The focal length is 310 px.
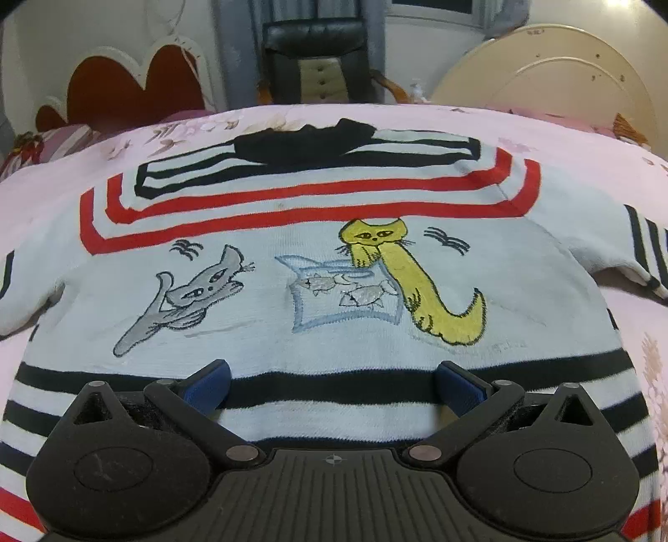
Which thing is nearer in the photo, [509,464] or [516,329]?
[509,464]

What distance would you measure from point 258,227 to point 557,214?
0.835ft

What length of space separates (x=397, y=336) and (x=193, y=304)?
122 mm

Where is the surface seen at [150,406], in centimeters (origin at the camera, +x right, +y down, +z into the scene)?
(-5.8, 3.6, 7.9)

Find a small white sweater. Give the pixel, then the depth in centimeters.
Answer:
(334, 271), 18.9 centimeters

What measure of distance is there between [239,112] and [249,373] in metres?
0.408

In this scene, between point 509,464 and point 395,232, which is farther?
point 395,232

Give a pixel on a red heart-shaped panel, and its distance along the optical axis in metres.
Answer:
[133,87], 1.138 metres

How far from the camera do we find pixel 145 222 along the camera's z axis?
9.34 inches

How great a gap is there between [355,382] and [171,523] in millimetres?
110

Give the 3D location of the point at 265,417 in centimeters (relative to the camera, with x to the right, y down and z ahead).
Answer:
(-3.2, 5.7, 13.1)

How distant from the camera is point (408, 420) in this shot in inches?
5.07

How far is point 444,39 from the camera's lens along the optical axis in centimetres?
113.2

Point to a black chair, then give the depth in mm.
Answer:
[317, 54], 1017 mm

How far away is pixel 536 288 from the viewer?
0.172 meters

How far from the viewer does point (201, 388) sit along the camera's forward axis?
10.9cm

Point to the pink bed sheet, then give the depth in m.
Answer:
(585, 167), 0.296 m

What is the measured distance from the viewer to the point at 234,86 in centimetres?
121.4

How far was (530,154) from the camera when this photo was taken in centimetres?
30.4

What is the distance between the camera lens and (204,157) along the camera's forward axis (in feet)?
1.007
